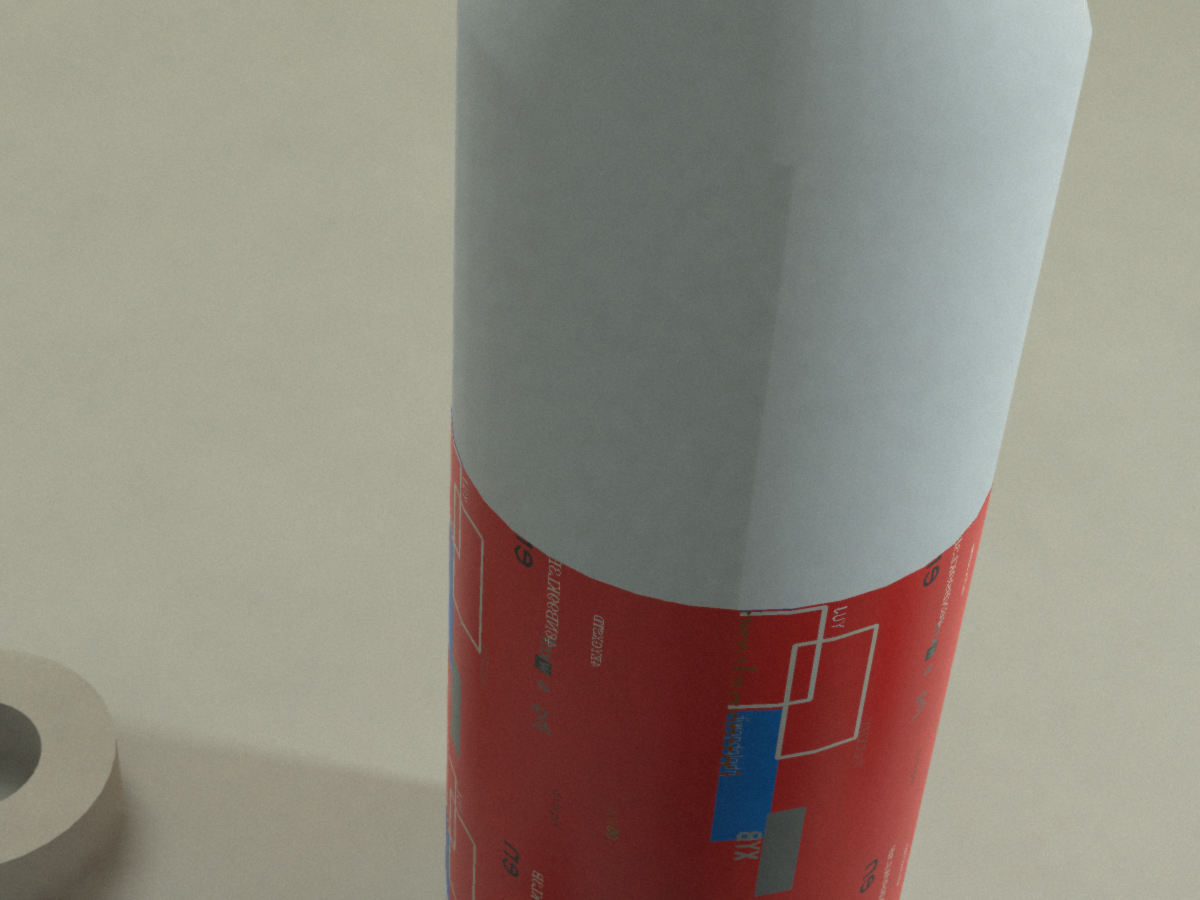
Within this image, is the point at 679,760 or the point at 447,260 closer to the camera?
the point at 679,760

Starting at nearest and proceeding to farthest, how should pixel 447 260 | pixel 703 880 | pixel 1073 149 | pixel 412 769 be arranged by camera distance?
pixel 703 880 → pixel 412 769 → pixel 447 260 → pixel 1073 149

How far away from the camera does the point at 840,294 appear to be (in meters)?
0.289

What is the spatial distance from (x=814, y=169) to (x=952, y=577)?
0.093 m

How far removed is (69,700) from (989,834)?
0.206 metres

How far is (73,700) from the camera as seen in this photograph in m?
0.487

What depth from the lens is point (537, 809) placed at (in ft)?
1.212

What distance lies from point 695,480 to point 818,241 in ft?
0.143

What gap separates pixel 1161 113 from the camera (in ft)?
2.412

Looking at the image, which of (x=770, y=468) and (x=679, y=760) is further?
(x=679, y=760)

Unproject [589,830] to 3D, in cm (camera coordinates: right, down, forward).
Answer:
(-0.2, 6.2, 36.5)

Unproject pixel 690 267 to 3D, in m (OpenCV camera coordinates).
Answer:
(0.012, -0.024, 0.288)

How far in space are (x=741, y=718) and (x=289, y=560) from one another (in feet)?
0.765

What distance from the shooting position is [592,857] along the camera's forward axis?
1.210ft

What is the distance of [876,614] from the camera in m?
0.335

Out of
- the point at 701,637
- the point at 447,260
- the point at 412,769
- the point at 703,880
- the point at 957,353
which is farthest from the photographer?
the point at 447,260

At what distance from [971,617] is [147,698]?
200 mm

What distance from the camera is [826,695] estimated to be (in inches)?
13.46

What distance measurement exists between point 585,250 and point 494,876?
0.142m

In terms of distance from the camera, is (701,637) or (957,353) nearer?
(957,353)

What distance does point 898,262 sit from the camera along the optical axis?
0.947ft

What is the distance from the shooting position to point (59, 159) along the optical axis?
2.232ft

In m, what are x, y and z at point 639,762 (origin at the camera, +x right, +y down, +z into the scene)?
(0.006, 0.049, 0.350)
